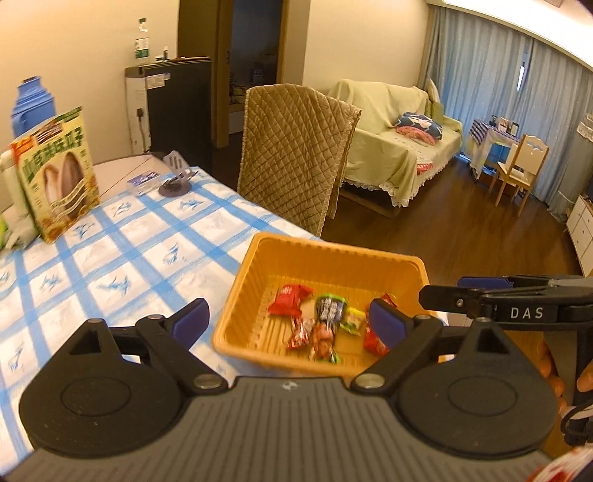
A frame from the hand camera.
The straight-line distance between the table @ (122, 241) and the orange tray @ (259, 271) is 11.6 in.
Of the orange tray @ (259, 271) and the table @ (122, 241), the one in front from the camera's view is the orange tray.
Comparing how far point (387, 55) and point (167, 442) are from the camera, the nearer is point (167, 442).
